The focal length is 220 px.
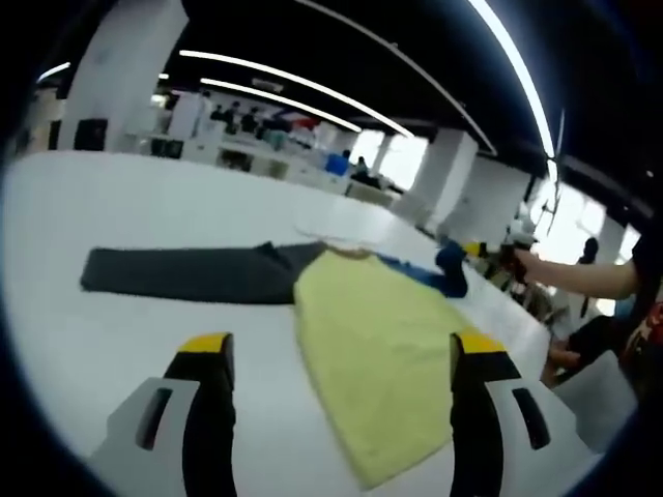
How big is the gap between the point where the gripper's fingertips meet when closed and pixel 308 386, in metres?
0.100

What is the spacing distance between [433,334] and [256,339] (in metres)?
0.259

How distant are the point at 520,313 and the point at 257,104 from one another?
6407 millimetres

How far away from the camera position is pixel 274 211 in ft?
1.877

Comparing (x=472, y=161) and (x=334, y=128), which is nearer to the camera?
(x=472, y=161)

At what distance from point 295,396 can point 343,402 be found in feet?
0.144

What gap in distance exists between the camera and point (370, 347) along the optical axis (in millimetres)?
243

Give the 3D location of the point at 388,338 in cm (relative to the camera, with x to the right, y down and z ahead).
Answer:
(6.5, 12.6, 26.9)

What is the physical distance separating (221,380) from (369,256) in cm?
44.4

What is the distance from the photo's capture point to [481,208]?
4062mm

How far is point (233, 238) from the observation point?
36.8cm

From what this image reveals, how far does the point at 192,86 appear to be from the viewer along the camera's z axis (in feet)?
11.545

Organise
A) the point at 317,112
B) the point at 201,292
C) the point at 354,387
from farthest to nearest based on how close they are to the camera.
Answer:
the point at 317,112, the point at 201,292, the point at 354,387

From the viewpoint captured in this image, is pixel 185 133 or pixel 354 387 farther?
pixel 185 133

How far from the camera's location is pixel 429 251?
80.4 centimetres

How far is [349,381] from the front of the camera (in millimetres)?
187

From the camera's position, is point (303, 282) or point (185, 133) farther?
point (185, 133)

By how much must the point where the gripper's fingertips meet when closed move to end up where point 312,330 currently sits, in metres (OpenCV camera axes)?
(-0.029, 0.049, 0.110)

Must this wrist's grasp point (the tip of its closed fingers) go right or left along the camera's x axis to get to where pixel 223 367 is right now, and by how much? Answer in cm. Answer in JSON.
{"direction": "left", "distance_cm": 4.7}

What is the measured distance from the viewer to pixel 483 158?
13.484ft

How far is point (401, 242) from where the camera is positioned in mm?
757

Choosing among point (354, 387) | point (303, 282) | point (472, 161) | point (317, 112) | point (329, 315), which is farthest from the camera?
point (317, 112)

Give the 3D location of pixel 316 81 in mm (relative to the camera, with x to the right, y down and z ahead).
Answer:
(-539, -3686, 4004)

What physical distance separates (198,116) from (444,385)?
2.459m

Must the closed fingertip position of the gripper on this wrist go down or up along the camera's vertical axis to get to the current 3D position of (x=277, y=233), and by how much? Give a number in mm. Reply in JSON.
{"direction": "up", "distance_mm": 71}

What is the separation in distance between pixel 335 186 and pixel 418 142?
371.5 centimetres

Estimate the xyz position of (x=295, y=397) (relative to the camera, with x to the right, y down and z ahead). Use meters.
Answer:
(-0.039, 0.136, 0.157)
